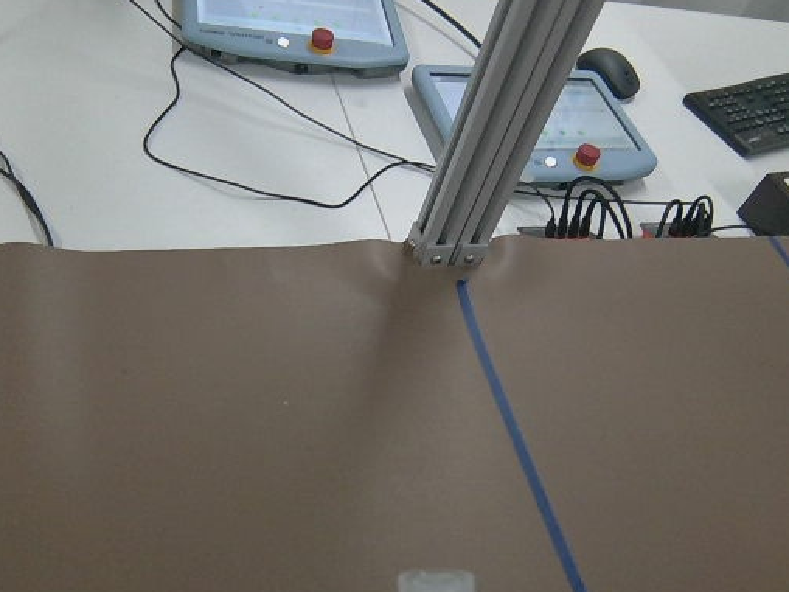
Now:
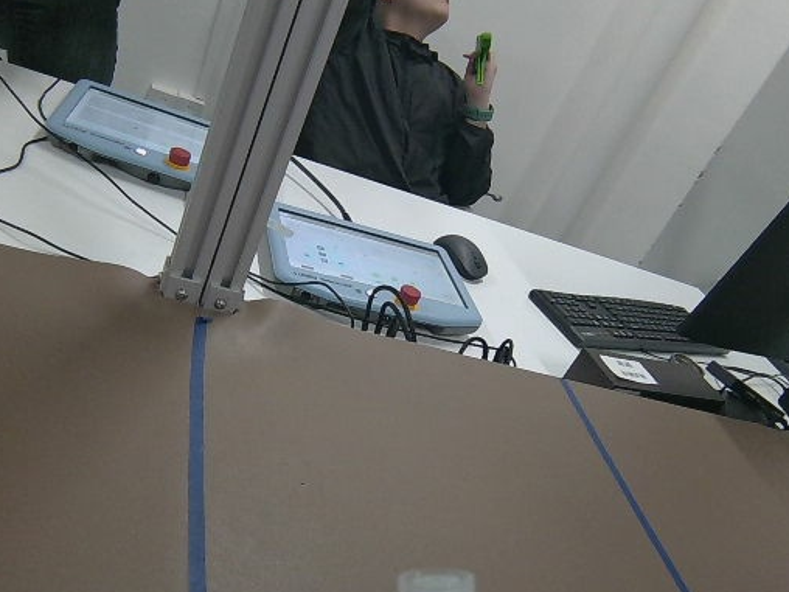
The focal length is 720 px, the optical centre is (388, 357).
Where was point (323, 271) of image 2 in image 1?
hidden
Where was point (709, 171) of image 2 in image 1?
out of view
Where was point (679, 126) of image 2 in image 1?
out of view
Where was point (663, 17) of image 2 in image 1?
out of view
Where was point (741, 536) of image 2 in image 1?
out of view
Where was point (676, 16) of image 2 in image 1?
out of view
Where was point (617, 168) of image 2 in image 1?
out of view
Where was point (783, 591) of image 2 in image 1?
out of view
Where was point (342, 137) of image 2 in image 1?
out of view
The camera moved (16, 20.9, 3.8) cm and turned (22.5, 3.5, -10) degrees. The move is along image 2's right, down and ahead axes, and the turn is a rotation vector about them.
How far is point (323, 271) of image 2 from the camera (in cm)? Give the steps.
In image 1: hidden, so can't triangulate
Depth by eye ≈ 81.1 cm
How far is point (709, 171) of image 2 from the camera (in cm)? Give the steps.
In image 1: out of view, so can't triangulate
Depth by eye ≈ 216.8 cm
